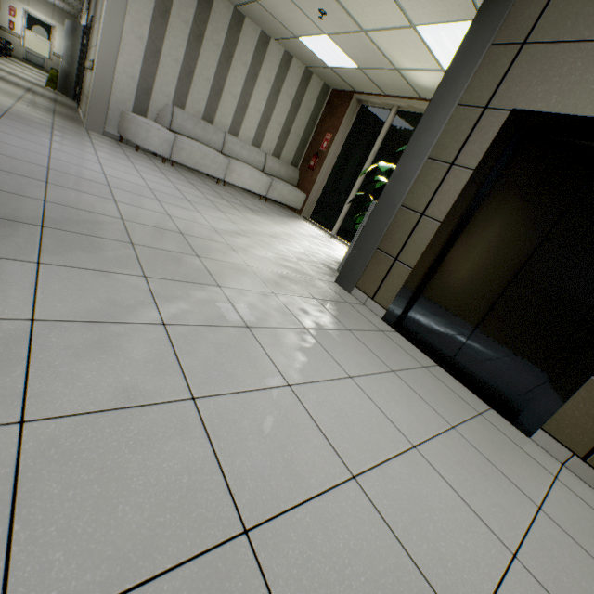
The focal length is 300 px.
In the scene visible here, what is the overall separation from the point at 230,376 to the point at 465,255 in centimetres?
242

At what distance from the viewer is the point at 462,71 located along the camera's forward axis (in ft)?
9.08

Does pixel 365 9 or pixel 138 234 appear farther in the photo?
pixel 365 9

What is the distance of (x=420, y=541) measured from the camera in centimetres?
105

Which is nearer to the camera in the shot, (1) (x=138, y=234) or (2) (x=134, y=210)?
(1) (x=138, y=234)

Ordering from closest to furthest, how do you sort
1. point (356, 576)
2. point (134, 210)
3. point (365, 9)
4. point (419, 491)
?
1. point (356, 576)
2. point (419, 491)
3. point (134, 210)
4. point (365, 9)

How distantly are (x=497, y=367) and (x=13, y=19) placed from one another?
25883mm

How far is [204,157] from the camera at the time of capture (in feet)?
21.0

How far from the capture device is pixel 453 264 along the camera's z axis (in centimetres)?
280

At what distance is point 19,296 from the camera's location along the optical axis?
4.12 ft

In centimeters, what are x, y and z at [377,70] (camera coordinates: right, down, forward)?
(155, -438, 573)

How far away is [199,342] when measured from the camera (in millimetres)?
1505

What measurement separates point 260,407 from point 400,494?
2.18 feet

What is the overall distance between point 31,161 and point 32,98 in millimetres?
5466

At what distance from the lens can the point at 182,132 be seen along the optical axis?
6.47 meters

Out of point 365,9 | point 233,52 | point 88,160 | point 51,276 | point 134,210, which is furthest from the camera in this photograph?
point 233,52

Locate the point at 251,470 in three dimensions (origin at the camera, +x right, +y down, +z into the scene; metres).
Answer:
(-0.16, 0.59, 1.02)

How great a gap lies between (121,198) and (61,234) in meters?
1.31

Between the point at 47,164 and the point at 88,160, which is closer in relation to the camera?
the point at 47,164

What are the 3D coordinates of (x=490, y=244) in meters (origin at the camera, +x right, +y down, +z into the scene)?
(1.69, -0.46, 2.59)

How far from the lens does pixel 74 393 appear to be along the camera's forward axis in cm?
98

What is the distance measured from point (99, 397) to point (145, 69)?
23.5 feet

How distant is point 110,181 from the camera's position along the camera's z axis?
335cm
